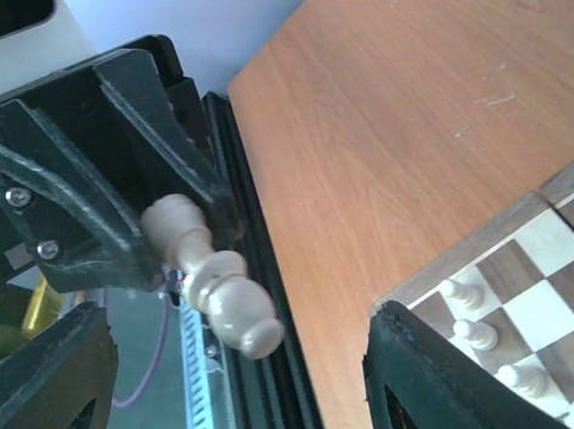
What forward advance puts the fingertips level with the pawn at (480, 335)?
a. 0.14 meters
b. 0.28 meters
a
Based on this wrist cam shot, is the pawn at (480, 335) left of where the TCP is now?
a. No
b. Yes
a
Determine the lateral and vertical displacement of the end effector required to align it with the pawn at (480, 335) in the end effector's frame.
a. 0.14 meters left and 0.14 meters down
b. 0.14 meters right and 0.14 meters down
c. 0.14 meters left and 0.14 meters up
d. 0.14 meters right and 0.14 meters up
b
